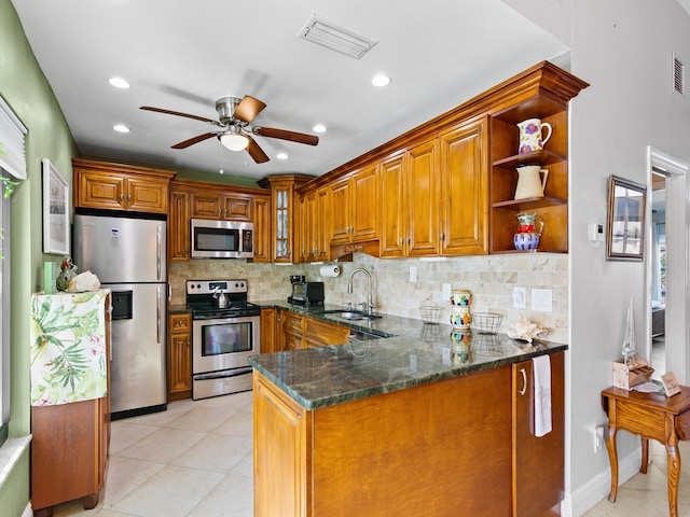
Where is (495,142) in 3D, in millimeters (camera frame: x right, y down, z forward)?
(896, -691, 2242)

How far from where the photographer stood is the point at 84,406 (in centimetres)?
215

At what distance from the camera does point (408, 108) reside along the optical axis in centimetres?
296

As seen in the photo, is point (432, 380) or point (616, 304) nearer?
point (432, 380)

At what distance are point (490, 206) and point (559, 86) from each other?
27.3 inches

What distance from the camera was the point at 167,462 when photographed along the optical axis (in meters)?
2.71

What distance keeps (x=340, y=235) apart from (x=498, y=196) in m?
1.82

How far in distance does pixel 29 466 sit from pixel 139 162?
3292 mm

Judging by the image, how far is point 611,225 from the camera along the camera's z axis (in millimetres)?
2270

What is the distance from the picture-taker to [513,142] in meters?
2.34

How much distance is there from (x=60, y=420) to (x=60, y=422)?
12mm

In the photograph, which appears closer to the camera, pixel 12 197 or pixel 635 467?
pixel 12 197

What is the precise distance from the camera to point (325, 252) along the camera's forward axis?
4.15 m

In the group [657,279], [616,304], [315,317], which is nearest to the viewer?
[616,304]

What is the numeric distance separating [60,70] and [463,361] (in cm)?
291

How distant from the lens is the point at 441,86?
8.52 feet

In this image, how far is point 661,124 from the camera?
269cm

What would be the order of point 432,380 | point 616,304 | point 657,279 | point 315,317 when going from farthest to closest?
point 657,279, point 315,317, point 616,304, point 432,380

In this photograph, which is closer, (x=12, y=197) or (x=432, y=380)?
(x=432, y=380)

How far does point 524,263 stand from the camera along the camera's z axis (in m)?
2.40

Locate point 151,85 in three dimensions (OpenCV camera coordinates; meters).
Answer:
(-1.31, -1.17, 2.54)

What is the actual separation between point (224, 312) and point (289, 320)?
0.71 m

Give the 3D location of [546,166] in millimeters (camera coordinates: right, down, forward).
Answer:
(1188, -545, 2223)
